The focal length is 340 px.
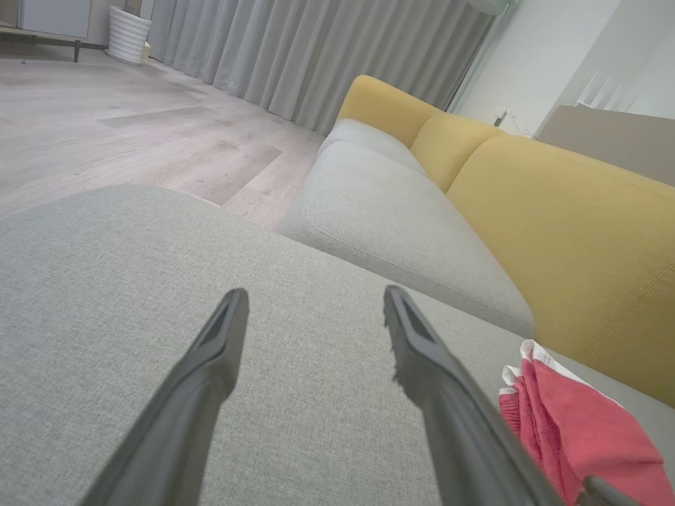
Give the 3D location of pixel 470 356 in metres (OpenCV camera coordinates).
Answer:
(0.144, 0.113, 0.378)

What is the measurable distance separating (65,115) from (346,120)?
168.1 centimetres

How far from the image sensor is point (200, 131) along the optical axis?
198.5 cm

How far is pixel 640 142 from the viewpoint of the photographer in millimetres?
1162

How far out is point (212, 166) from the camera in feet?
5.208

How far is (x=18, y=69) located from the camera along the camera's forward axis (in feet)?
5.258

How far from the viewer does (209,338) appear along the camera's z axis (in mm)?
82

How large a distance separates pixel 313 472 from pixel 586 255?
2.528 feet

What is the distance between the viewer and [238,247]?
1.267ft

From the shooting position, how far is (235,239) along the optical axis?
0.401m

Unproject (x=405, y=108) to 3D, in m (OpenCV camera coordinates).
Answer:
(0.514, -1.103, 2.710)

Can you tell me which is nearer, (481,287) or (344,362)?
(344,362)

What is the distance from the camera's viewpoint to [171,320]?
251 millimetres

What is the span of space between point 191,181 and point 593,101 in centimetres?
183.7

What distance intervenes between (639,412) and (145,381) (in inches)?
23.91

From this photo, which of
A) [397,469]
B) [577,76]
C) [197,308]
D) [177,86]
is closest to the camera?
[397,469]

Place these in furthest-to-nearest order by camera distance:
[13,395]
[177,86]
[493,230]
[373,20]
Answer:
1. [373,20]
2. [177,86]
3. [493,230]
4. [13,395]

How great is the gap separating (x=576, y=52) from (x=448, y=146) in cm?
70.7

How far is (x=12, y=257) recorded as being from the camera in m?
0.248

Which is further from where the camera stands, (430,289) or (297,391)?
(430,289)

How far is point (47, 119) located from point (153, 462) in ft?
5.785

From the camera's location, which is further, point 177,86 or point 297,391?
point 177,86

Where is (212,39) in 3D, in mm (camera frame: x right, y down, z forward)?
(-1219, -2089, 3327)
